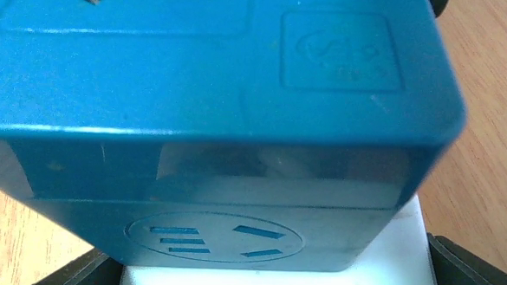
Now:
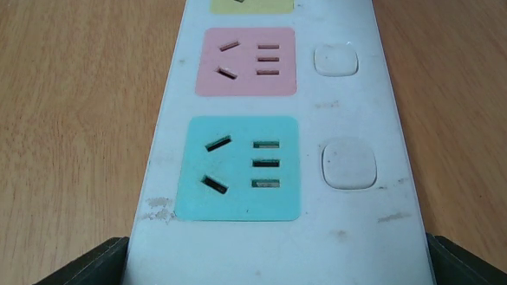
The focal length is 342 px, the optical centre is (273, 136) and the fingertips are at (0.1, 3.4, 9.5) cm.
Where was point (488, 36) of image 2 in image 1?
[487, 9]
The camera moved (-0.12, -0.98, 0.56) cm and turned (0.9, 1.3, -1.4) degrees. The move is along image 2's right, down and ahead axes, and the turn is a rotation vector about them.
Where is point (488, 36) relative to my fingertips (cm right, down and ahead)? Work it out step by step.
In image 1: (487, 9)
Lens distortion: small, but the parallax is too slight for a reliable depth
Depth by eye ≈ 17.3 cm
Right of the camera = (x − centre x) × depth ÷ focal length = (488 − 273) × 17.3 ÷ 342 = 10.9 cm
Down from the camera = (y − centre y) × depth ÷ focal length = (36 − 136) × 17.3 ÷ 342 = -5.1 cm
From the fingertips = (right, down, depth) − fingertips = (10.9, -5.1, 17.3) − (0.1, 3.4, 9.5) = (10.8, -8.5, 7.8) cm
Between the fingers? no
